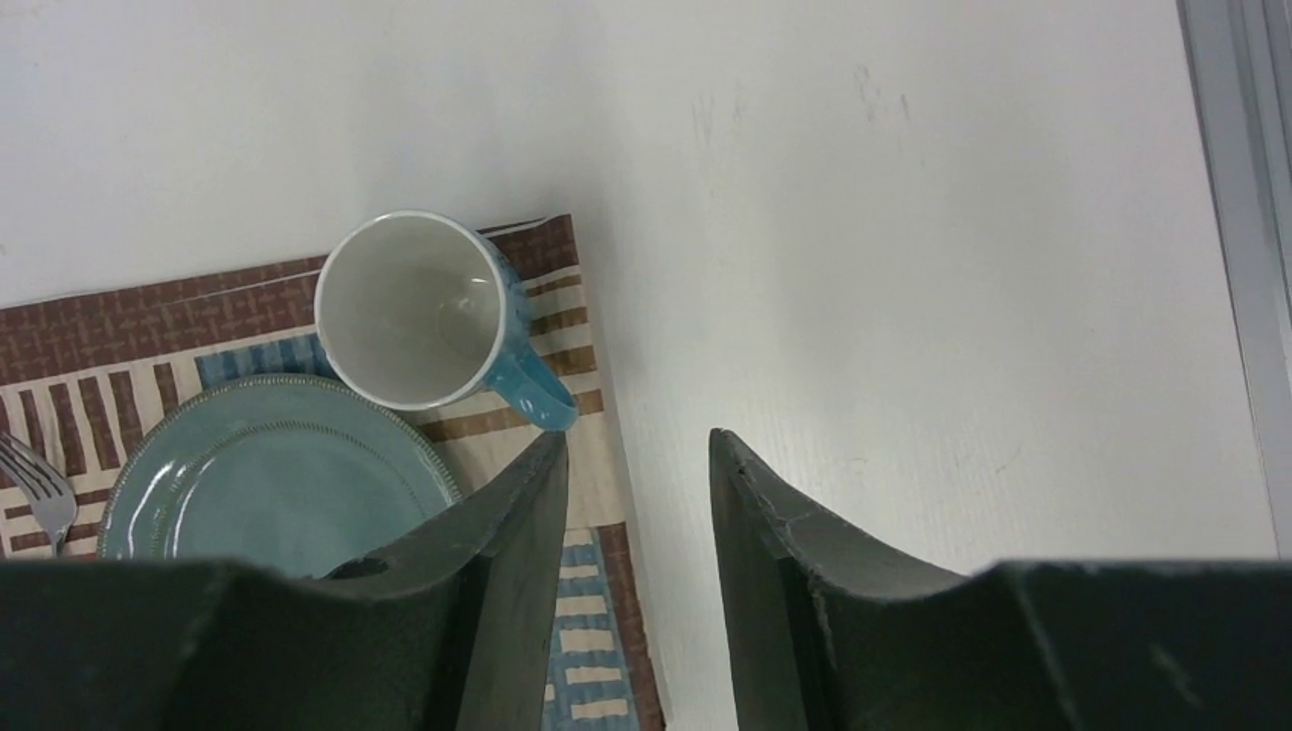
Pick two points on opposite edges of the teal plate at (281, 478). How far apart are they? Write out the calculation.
True size ≈ 18.8 cm
Edge pixels: (129, 459), (457, 490)
Size in the image = √((457 - 129)² + (490 - 459)²) = 329 px
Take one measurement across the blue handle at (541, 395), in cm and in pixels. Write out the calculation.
True size ≈ 4.3 cm
Edge pixels: (499, 357), (572, 424)
Size in the image = √((572 - 499)² + (424 - 357)²) = 99 px
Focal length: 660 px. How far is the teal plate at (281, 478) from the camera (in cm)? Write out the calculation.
Distance = focal length × true size / size in the image = 660 × 18.8 / 329 = 37.7 cm
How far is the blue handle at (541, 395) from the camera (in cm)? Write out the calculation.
Distance = focal length × true size / size in the image = 660 × 4.3 / 99 = 28.7 cm
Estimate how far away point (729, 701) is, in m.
0.369
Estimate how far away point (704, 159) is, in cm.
36.7
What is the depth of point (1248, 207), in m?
0.357
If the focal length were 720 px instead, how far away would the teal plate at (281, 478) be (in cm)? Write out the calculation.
Distance = focal length × true size / size in the image = 720 × 18.8 / 329 = 41.1 cm
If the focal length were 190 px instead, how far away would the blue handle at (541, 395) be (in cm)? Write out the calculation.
Distance = focal length × true size / size in the image = 190 × 4.3 / 99 = 8.3 cm
